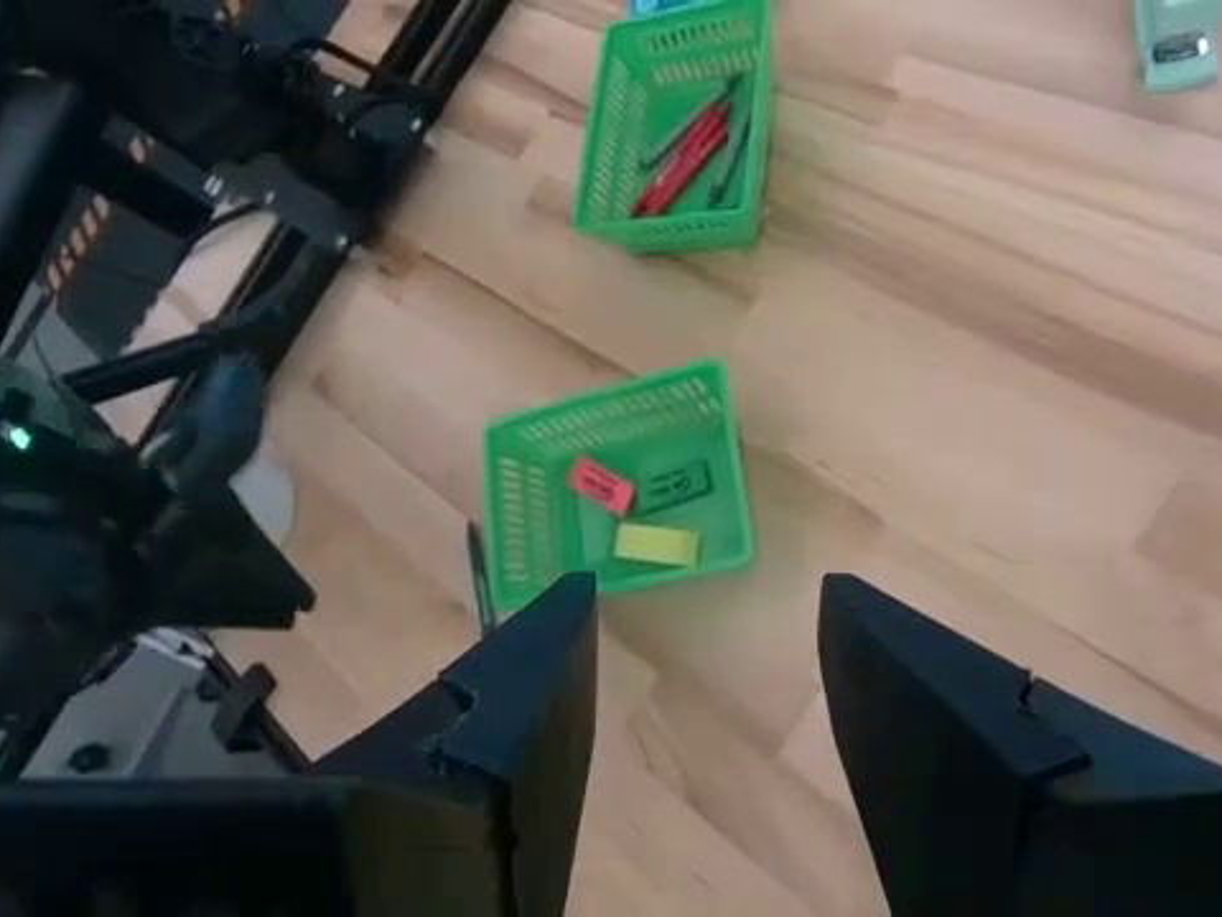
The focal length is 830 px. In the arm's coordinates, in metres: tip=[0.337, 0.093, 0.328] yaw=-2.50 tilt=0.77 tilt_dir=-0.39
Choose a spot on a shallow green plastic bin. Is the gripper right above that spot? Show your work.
Shallow green plastic bin: at (650, 424)
Spot straight below the gripper: (968, 673)
Offset right in the image ≈ -0.162 m
Offset up in the image ≈ 0.147 m
Image right, in the arm's axes = (cos(yaw), sin(yaw)) = (cos(-2.50), sin(-2.50)) = (-0.801, -0.598)
Image up, in the arm's axes = (-sin(yaw), cos(yaw)) = (0.598, -0.801)
Move = offset right × image right + offset up × image up = -0.162 × (-0.801, -0.598) + 0.147 × (0.598, -0.801) = (0.218, -0.021) m
New position = tip + move = (0.337, 0.093) + (0.218, -0.021) = (0.555, 0.072) m
Distance to move = √(0.218² + (-0.021)²) = 0.219 m
Lined up (within 0.02 m)? 0.219 ≥ 0.02, so no
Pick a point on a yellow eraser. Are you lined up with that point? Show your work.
Yellow eraser: at (650, 543)
Spot straight below the gripper: (968, 673)
Offset right in the image ≈ -0.165 m
Offset up in the image ≈ 0.076 m
Image right, in the arm's axes = (cos(yaw), sin(yaw)) = (cos(-2.50), sin(-2.50)) = (-0.801, -0.598)
Image up, in the arm's axes = (-sin(yaw), cos(yaw)) = (0.598, -0.801)
Move = offset right × image right + offset up × image up = -0.165 × (-0.801, -0.598) + 0.076 × (0.598, -0.801) = (0.178, 0.038) m
New position = tip + move = (0.337, 0.093) + (0.178, 0.038) = (0.515, 0.131) m
Distance to move = √(0.178² + 0.038²) = 0.182 m
Lined up (within 0.02 m)? 0.182 ≥ 0.02, so no
